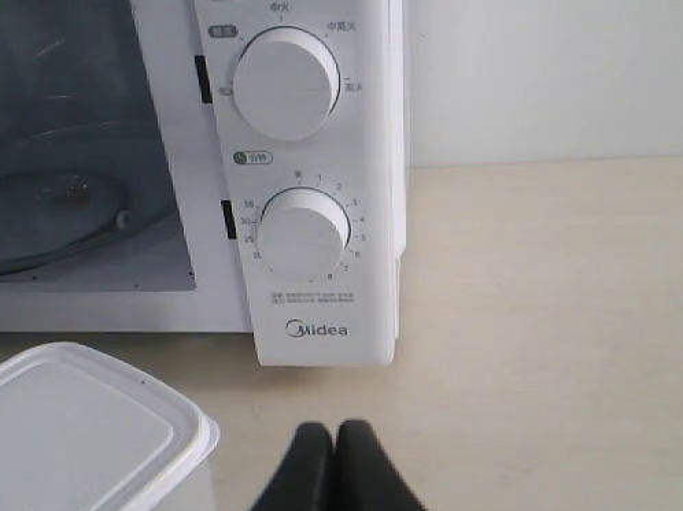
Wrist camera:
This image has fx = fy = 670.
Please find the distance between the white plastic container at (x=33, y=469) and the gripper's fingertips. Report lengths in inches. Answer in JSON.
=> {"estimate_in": 8.4}
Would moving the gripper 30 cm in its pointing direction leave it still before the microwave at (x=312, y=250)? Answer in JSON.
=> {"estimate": false}
